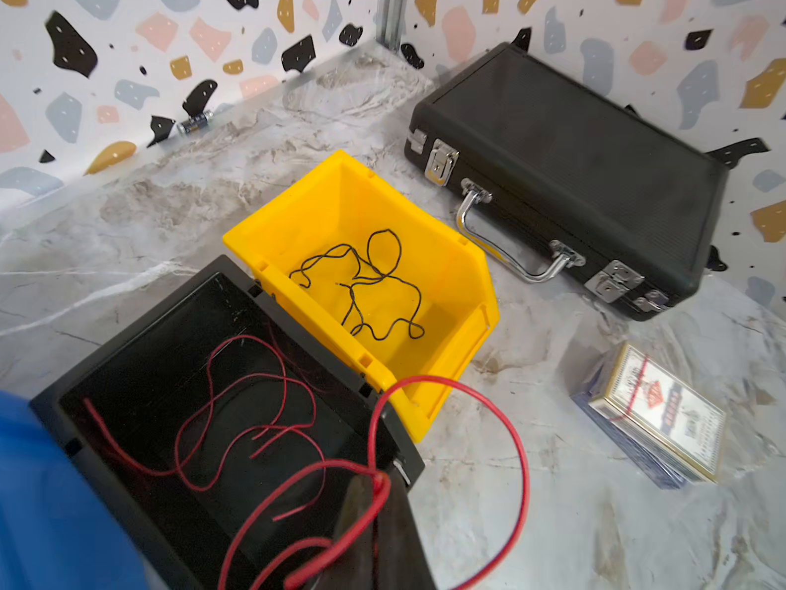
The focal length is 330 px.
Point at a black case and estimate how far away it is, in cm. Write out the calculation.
Pixel: (591, 181)
Edge pixels: (425, 98), (707, 258)
Span in pixels = sqrt((707 - 425)**2 + (258 - 98)**2) = 324 px
Real span ~ 29.4 cm
Depth = focal length * real span / span in pixels = 330 * 29.4 / 324 = 29.9 cm
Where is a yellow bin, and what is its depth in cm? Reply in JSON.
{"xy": [340, 203], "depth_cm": 29.2}
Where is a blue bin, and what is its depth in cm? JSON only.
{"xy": [9, 522], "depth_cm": 12.8}
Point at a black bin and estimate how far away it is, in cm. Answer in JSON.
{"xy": [141, 379], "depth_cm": 20.9}
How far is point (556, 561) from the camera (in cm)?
23.4
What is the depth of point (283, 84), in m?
0.438
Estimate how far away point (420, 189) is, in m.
0.377
